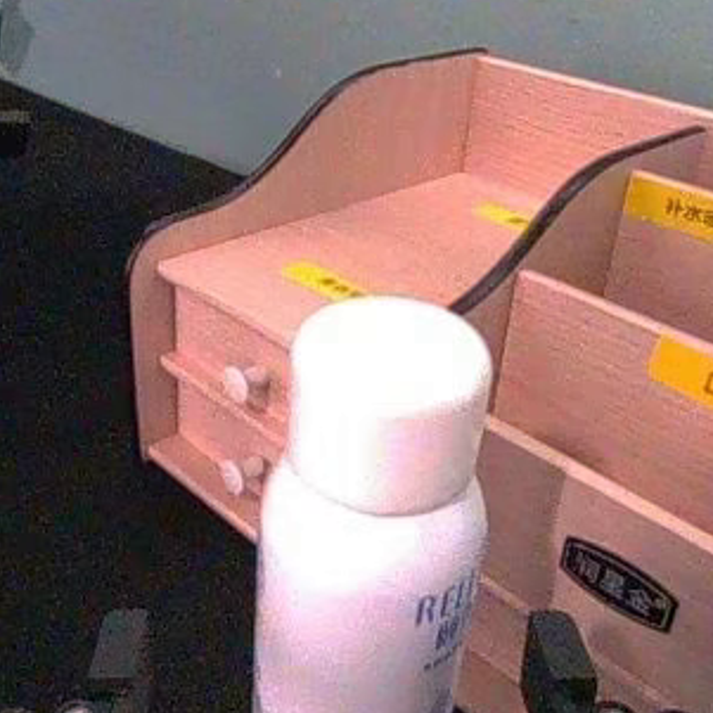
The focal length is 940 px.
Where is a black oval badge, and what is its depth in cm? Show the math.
Location: (593, 567)
Edges: (564, 552), (674, 618)
Size in pixels = sqrt((674 - 564)**2 + (618 - 552)**2) = 128 px
Physical size ~ 2.9 cm
Distance from the camera = focal length * physical size / size in pixels = 940 * 2.9 / 128 = 21.3 cm
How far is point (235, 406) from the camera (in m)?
0.324
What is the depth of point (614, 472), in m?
0.282
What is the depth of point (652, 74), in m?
0.438
